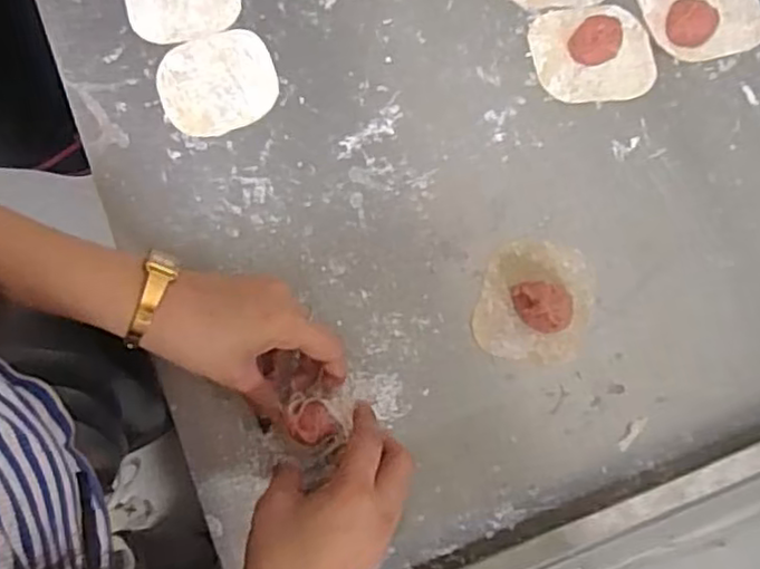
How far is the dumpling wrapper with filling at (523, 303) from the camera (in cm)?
49.0
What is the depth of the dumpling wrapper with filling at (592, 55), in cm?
52.9
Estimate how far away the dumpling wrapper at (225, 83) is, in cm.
53.8
